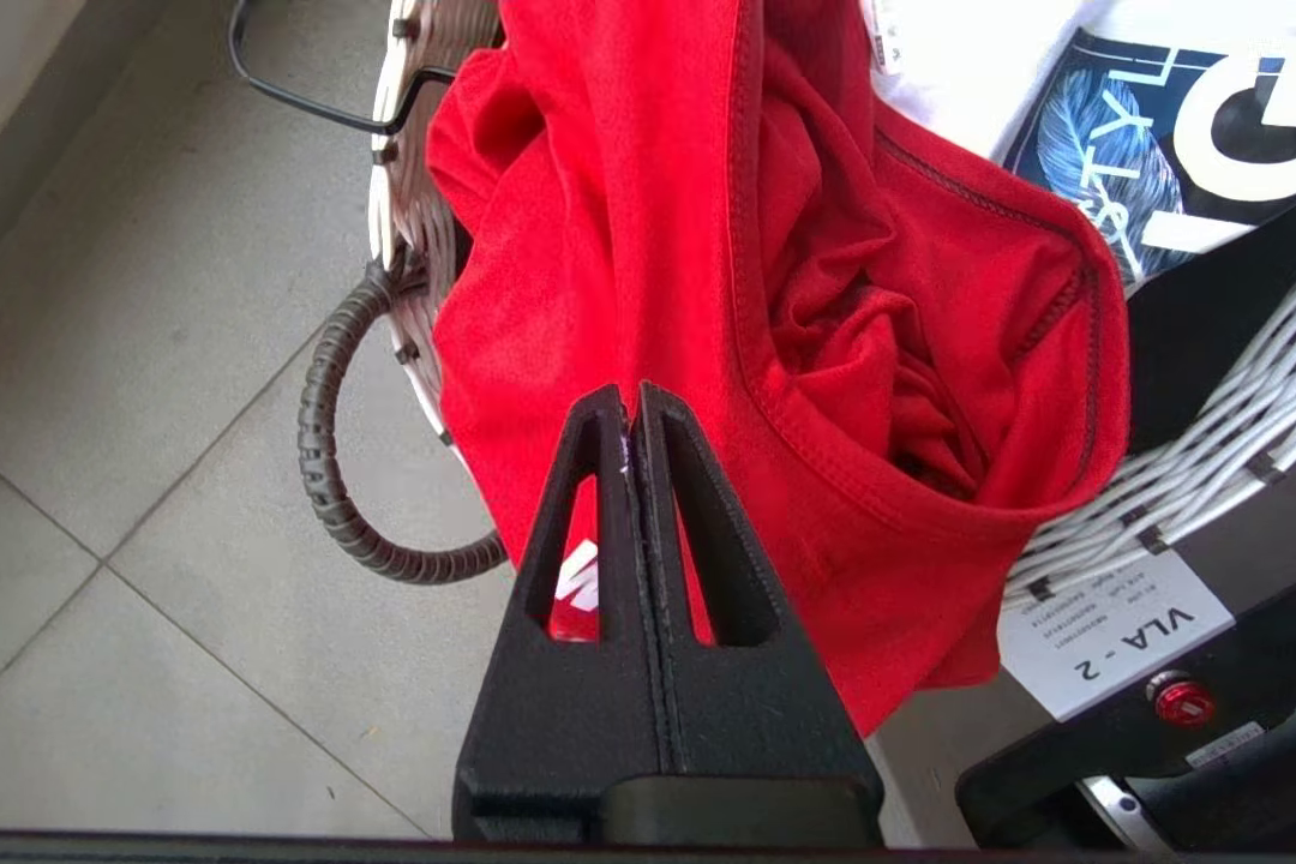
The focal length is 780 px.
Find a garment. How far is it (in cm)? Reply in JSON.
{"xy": [748, 299], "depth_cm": 19.0}
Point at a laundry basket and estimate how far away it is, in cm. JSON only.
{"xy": [1205, 469], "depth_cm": 28.5}
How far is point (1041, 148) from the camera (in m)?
0.241
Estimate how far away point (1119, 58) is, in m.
0.233
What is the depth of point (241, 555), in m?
0.744
